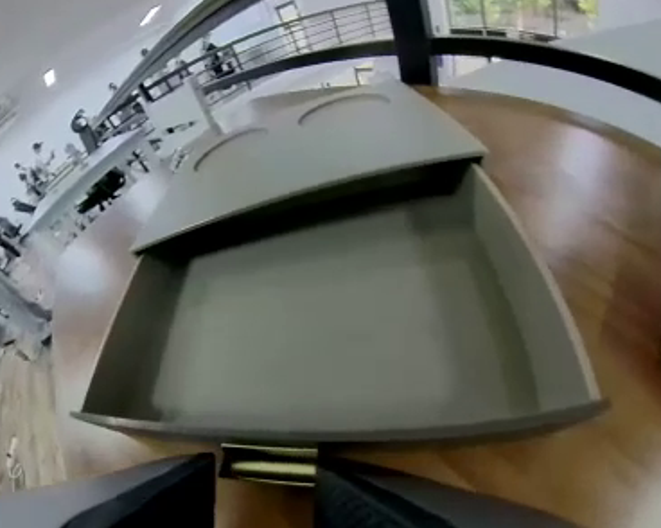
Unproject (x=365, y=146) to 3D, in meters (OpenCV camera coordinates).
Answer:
(0.023, -0.074, 0.174)

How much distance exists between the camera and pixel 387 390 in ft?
0.374

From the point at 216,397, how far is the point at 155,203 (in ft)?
1.204

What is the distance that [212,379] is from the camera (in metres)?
0.131

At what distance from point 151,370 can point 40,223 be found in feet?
5.121

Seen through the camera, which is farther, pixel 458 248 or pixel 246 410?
pixel 458 248

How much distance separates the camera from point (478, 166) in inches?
5.88

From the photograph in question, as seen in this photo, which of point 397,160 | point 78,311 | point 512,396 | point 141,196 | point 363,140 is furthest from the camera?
point 141,196

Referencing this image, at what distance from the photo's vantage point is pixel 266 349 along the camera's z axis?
138 mm

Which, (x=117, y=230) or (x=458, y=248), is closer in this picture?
(x=458, y=248)

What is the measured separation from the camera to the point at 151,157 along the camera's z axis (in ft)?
4.321

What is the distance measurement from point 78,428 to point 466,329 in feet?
0.934

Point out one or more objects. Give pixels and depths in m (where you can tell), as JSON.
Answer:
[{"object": "small metal handle", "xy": [270, 466]}, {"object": "drawer", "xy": [342, 318], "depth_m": 0.142}]

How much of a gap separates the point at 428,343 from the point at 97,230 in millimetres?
553

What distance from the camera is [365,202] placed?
196mm

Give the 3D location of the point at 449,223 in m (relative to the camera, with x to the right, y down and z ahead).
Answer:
(0.073, -0.026, 0.170)

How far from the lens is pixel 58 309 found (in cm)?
25.6

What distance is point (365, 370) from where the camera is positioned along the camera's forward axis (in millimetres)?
122
